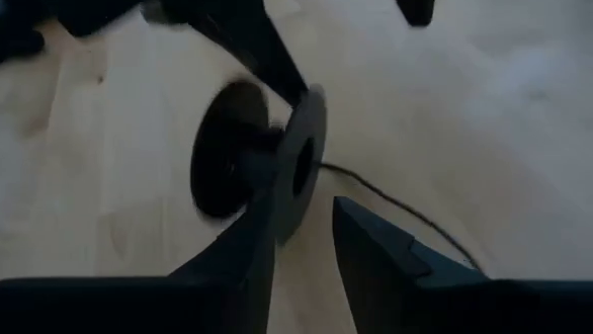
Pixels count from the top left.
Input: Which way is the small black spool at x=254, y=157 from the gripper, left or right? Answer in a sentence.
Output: To grasp the small black spool at x=254, y=157, the jaws have to slide left.
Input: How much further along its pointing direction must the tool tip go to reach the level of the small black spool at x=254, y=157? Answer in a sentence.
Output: The approach depth from the fingertips to the small black spool at x=254, y=157 is about 2.5 cm.
